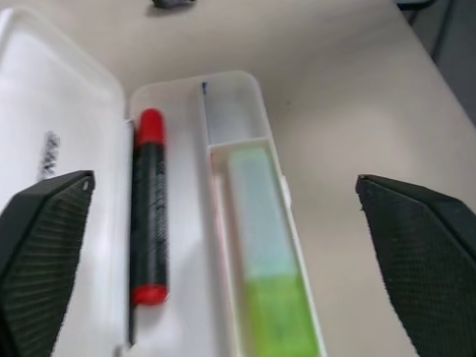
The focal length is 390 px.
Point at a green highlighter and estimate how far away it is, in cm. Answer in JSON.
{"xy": [281, 320], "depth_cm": 18.0}
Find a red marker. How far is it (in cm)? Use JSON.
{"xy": [149, 267], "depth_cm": 20.1}
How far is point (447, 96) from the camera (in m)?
0.254
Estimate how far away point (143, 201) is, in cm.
22.4
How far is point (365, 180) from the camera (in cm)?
10.0
